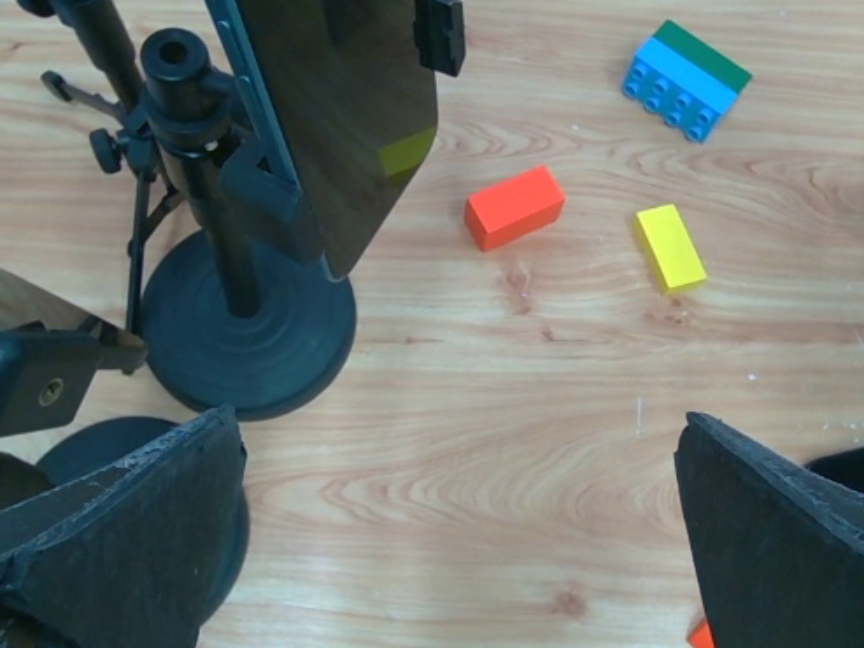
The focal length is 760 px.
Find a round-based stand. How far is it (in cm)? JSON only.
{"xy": [258, 363], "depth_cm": 38.4}
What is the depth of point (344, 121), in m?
0.201
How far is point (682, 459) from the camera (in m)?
0.148
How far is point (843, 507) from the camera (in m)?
0.099
